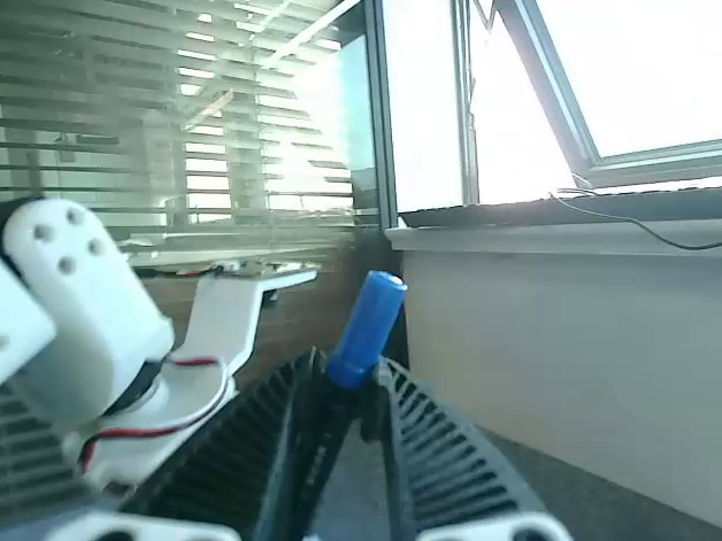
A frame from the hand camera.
| the spot at (328, 199) depth (from camera) | 72 cm |
| straight-line distance the blue pen at pixel (362, 322) to the spot at (560, 437) | 53 cm |
| camera range to the spot at (133, 210) | 60 cm |
